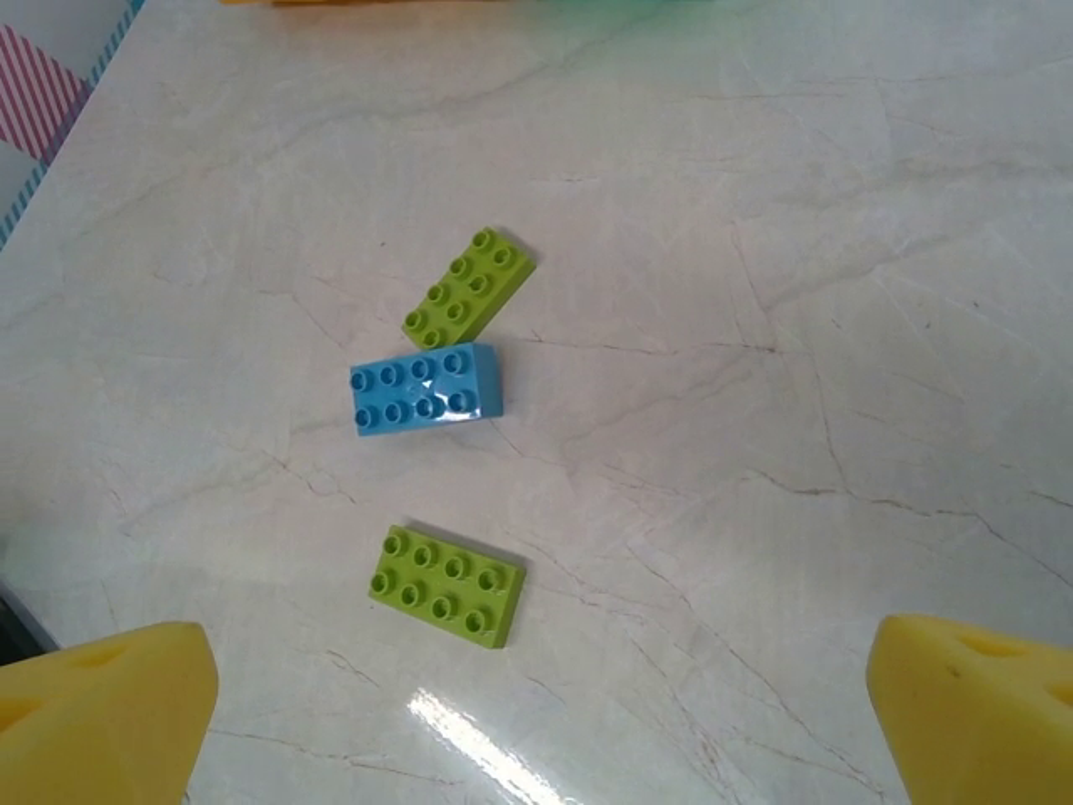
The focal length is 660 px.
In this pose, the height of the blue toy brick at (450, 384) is 2.8 cm.
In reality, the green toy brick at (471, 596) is 3.1 cm wide.
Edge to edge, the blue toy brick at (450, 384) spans 3.0 cm.
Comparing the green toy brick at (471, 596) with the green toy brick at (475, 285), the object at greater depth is the green toy brick at (475, 285).
